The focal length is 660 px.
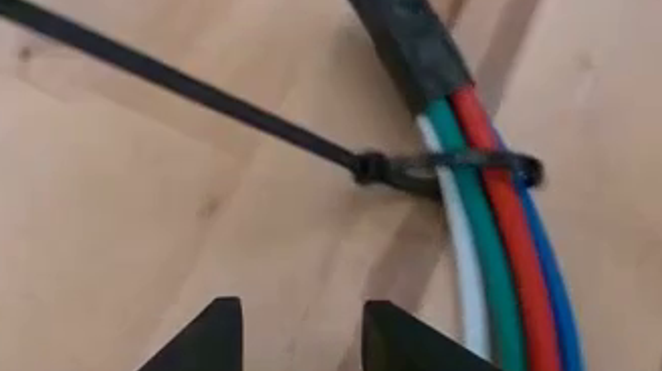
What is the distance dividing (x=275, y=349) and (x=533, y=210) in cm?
5.9

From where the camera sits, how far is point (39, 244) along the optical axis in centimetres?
12.9

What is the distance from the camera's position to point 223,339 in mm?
87

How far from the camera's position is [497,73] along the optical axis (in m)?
0.166

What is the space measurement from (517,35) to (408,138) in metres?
0.043

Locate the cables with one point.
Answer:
(507, 265)

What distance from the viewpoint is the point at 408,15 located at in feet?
0.475

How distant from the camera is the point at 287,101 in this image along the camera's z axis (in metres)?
0.153

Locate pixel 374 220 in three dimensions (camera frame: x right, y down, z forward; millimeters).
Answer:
(9, 8, 143)

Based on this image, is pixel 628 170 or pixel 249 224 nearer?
pixel 249 224

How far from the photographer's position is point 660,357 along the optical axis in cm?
14.0

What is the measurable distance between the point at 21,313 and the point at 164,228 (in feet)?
0.109

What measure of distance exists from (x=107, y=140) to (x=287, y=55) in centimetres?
4.7

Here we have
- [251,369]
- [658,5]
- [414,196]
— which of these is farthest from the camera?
[658,5]

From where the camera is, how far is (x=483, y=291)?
0.436ft

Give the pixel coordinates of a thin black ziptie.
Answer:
(5, 3)

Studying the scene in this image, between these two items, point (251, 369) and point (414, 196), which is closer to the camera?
point (251, 369)

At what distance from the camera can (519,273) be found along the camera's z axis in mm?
131

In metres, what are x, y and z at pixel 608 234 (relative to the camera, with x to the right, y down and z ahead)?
(0.060, 0.011, 0.151)
